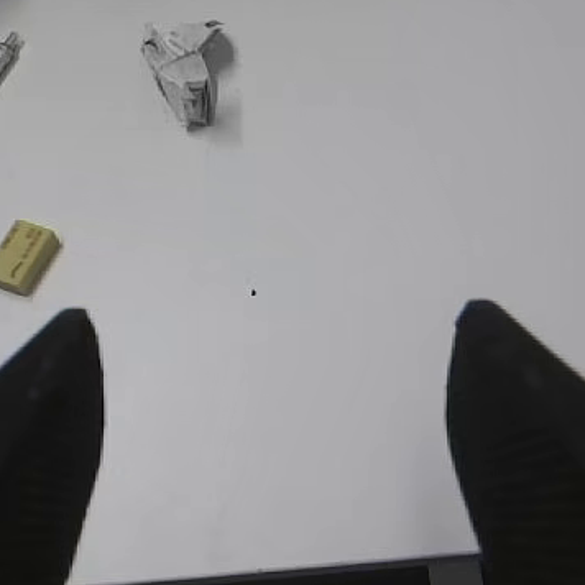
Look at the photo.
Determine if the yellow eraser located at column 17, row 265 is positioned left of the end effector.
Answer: yes
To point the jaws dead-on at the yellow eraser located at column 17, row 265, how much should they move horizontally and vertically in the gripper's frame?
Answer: left by 0.114 m, then down by 0.104 m
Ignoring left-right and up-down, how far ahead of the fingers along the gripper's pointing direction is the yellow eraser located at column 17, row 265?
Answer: ~0.223 m
